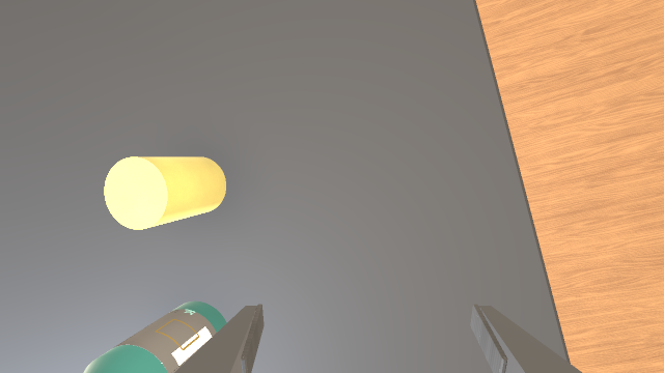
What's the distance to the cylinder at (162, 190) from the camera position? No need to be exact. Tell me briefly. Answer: Estimated at 0.20 meters.
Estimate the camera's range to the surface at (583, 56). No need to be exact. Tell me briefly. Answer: Estimated at 0.87 meters.
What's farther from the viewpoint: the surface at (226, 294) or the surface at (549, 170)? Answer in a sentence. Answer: The surface at (549, 170) is the farther one.
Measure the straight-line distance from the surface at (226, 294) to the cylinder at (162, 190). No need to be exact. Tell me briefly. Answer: roughly 0.10 meters
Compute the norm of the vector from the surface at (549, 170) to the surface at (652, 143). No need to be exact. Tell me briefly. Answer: Roughly 0.22 meters in a straight line.
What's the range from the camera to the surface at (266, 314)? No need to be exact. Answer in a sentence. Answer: I'd estimate 0.27 meters.
